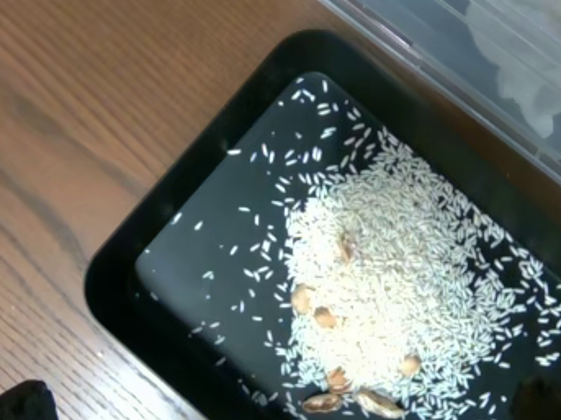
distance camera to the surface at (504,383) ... 0.295 m
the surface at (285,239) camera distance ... 0.300 m
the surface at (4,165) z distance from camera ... 0.310 m
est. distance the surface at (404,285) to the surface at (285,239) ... 0.072 m
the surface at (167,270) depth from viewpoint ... 0.303 m
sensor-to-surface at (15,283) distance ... 0.308 m
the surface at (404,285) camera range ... 0.297 m
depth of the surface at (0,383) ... 0.307 m
